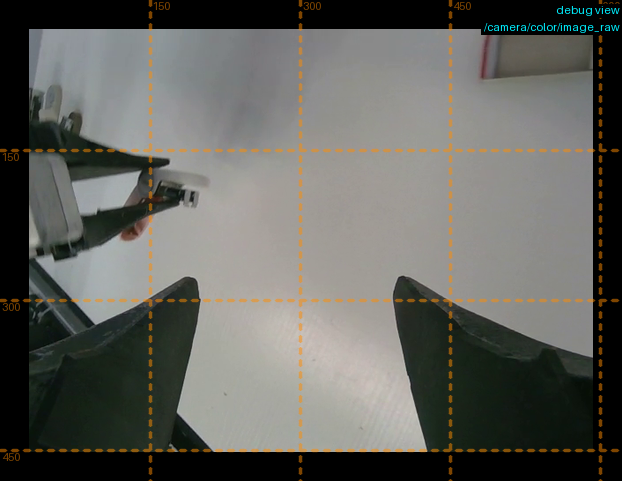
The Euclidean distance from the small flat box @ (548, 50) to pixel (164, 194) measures 28.7 centimetres.
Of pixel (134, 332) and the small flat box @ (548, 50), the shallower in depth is pixel (134, 332).
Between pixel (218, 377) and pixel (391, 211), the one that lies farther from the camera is pixel (218, 377).
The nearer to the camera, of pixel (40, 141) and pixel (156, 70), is pixel (40, 141).
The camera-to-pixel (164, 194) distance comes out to 30.6 centimetres.
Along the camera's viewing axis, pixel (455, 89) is 26.7 centimetres out.
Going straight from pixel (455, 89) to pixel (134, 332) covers 26.1 centimetres.
